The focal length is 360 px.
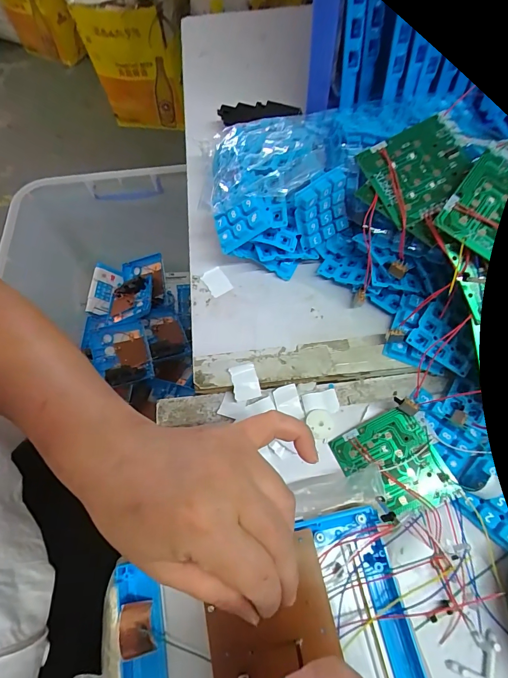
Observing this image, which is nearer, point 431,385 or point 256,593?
point 256,593

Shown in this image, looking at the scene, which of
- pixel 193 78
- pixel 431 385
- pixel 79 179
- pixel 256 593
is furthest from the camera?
pixel 79 179

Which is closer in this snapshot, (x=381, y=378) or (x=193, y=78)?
(x=381, y=378)

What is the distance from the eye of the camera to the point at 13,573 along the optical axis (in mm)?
215

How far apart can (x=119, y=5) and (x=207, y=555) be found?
1489 millimetres

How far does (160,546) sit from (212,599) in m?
0.05

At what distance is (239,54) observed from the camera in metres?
0.58

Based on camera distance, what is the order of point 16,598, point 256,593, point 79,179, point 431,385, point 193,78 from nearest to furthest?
1. point 256,593
2. point 16,598
3. point 431,385
4. point 193,78
5. point 79,179

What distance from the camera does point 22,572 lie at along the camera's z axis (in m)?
0.22

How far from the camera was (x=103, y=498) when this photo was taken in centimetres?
18.5

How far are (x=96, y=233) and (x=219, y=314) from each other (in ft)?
3.07

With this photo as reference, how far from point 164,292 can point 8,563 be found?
0.89 meters

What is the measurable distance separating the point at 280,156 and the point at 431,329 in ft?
0.62

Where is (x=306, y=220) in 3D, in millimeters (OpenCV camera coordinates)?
(44, -99, 299)

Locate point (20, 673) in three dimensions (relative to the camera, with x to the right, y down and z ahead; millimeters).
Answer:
(-123, 176, 188)

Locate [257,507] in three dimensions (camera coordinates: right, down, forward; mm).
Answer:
(2, 85, 182)

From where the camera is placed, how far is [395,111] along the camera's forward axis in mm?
342

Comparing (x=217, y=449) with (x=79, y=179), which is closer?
(x=217, y=449)

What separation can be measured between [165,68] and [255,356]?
4.160 feet

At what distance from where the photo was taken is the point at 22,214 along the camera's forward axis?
40.05 inches

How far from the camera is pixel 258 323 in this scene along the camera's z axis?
319 mm

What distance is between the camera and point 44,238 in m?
1.06

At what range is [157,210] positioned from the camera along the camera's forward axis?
102.4 centimetres
